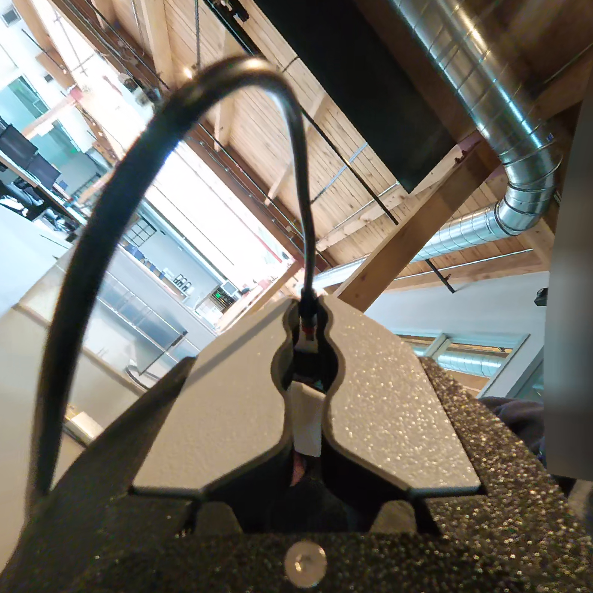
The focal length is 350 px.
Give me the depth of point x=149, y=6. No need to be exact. 189 in
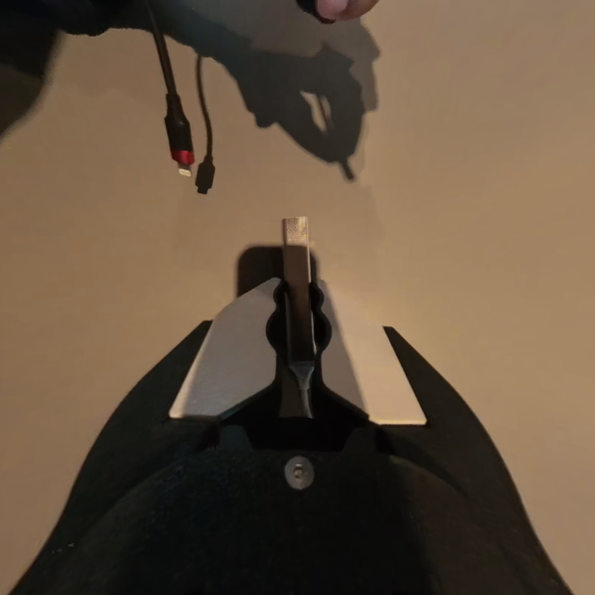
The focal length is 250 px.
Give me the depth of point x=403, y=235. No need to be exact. 6 in
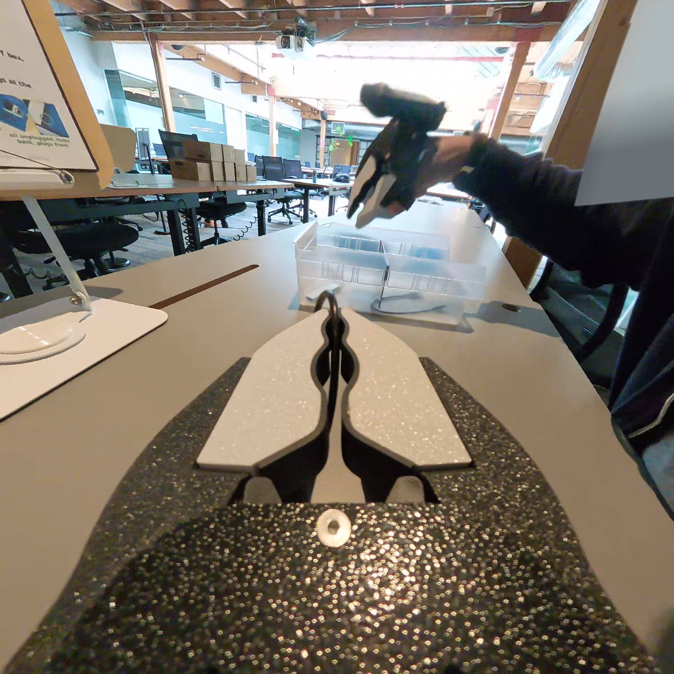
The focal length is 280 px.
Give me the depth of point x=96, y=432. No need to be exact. 9 in
